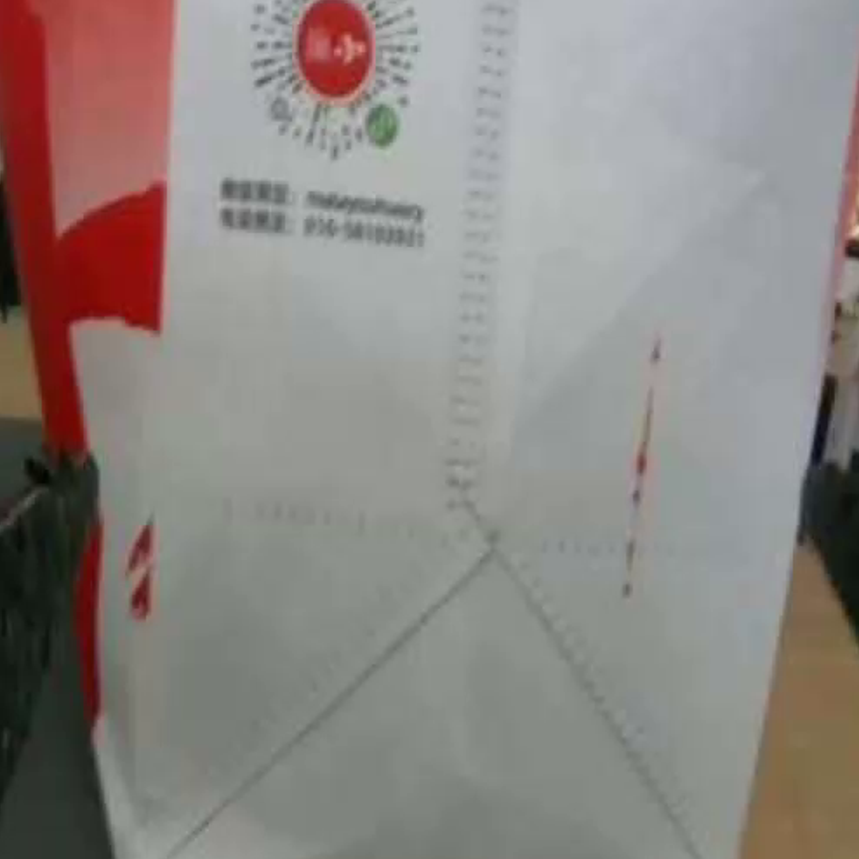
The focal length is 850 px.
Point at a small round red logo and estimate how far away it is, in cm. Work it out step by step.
Location: (336, 40)
Endpoints: (294, 46), (374, 46)
Size in the image = 374 − 294 = 80 px
True size ≈ 2.1 cm
Depth = focal length × true size ÷ size in the image = 850 × 2.1 ÷ 80 = 22.3 cm
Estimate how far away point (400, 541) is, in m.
0.242
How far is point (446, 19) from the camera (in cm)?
22.5
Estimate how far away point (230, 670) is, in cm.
24.9
